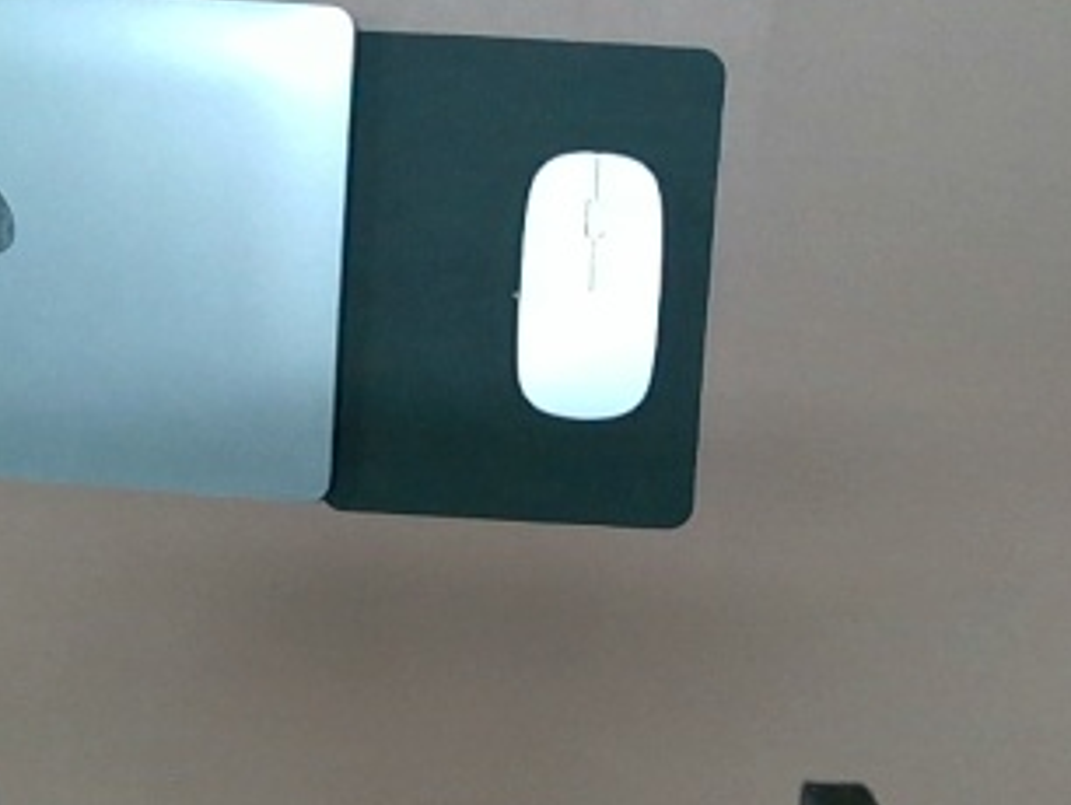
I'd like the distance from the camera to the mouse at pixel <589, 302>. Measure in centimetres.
58 centimetres

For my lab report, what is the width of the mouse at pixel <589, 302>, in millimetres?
59 millimetres

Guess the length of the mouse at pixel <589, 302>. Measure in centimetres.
12 centimetres

